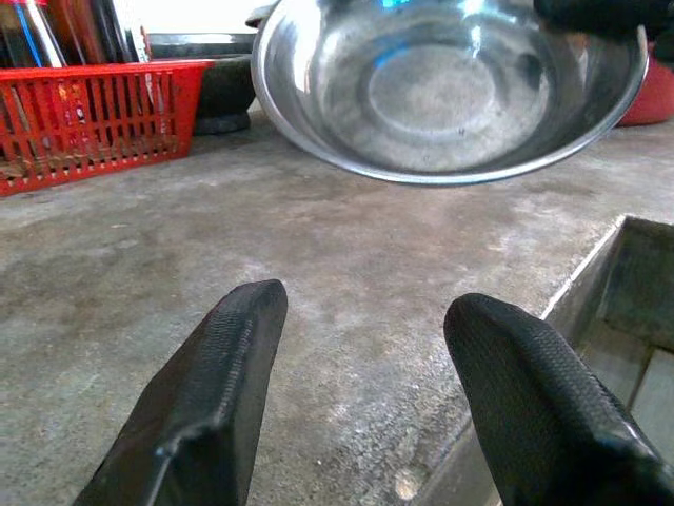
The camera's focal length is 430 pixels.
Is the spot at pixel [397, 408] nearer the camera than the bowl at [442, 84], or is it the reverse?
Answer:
The spot at pixel [397, 408]
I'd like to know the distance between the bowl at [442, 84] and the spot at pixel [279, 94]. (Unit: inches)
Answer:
3 in
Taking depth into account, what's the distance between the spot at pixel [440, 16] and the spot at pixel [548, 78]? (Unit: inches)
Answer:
2 in
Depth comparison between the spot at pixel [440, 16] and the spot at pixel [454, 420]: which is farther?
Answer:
The spot at pixel [440, 16]
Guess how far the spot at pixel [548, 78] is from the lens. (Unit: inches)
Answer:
7 in
